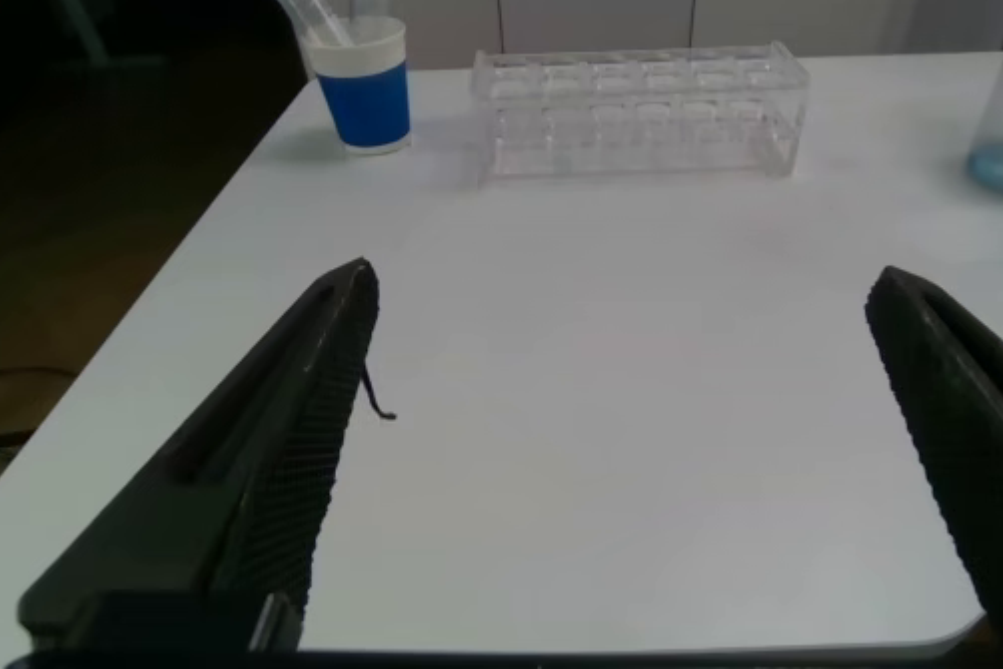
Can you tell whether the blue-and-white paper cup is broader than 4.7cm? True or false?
True.

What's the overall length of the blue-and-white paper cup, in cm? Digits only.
10.2

